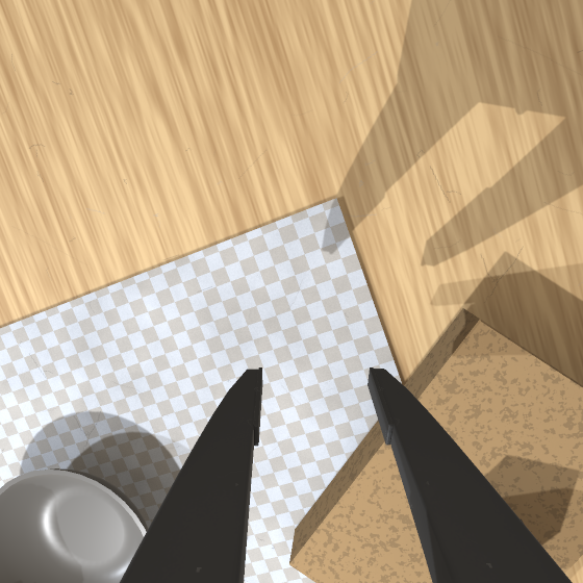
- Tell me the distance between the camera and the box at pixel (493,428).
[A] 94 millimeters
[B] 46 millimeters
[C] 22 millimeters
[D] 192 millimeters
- D
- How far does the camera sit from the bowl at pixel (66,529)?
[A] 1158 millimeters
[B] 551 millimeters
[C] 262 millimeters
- C
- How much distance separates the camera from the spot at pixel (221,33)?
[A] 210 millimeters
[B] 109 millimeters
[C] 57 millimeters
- A
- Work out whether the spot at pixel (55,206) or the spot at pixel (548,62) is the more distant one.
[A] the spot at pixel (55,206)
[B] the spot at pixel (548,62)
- A
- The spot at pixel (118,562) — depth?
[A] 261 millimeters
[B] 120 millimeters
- A
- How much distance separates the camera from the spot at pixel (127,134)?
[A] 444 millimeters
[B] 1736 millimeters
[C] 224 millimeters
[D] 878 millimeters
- C
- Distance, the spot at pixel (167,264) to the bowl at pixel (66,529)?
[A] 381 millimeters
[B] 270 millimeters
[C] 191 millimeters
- C
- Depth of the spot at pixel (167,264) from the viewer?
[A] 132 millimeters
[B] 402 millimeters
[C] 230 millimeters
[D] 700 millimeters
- C
